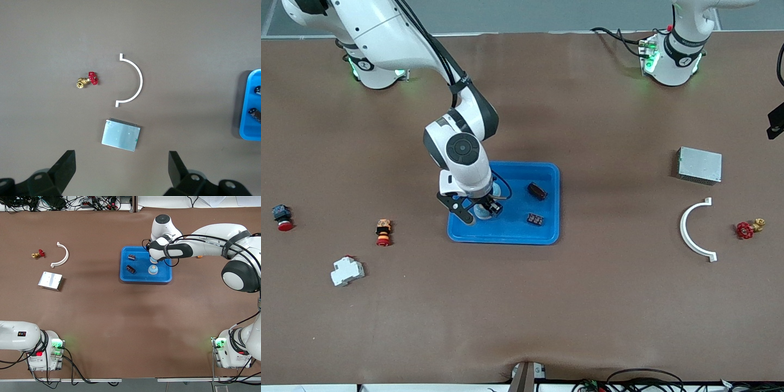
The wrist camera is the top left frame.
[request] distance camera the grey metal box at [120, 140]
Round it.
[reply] 60cm
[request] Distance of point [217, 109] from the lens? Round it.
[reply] 61cm
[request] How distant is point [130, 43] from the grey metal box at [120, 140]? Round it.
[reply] 36cm
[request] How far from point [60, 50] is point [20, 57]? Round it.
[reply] 16cm
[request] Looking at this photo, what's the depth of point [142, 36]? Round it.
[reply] 58cm
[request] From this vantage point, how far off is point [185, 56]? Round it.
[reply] 58cm
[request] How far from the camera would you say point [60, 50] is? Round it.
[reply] 60cm
